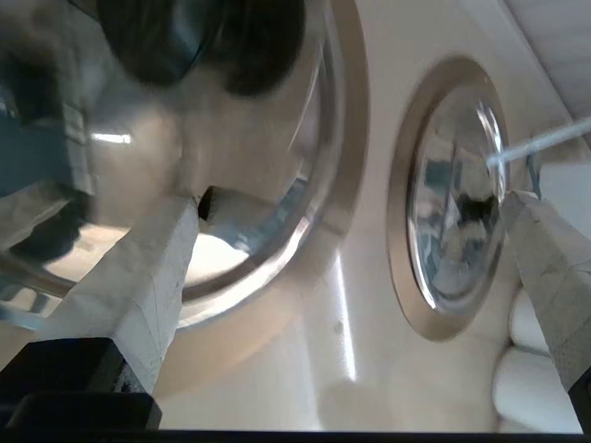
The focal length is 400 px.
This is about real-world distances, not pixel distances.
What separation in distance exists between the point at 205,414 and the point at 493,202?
0.437 m

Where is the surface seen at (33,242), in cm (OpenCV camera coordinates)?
(-10.3, 0.8, 16.2)

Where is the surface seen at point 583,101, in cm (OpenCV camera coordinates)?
(46.6, -19.5, 61.6)

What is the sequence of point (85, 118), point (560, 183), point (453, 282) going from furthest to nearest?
point (560, 183)
point (453, 282)
point (85, 118)

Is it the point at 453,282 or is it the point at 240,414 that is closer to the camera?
the point at 240,414

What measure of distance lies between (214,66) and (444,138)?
0.873 ft

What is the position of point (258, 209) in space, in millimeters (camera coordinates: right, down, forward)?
(-21, -7, 237)

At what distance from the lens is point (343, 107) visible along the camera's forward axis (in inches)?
10.98

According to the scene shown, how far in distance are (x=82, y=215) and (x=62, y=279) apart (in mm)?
28

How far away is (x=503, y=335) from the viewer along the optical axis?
0.591 meters

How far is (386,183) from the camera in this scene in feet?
1.079

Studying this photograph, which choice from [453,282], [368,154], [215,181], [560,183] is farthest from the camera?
[560,183]

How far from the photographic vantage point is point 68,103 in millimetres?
163

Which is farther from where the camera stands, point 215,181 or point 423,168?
point 423,168

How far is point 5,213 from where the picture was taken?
0.506ft

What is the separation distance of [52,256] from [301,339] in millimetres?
160

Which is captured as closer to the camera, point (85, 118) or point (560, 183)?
point (85, 118)

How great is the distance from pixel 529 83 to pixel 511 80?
0.067 meters

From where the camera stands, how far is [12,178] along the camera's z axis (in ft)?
0.505

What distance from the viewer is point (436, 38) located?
1.193 feet

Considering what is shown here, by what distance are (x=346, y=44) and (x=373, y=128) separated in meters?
0.066

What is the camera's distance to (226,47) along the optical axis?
20.6cm

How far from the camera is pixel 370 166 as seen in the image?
0.311 m
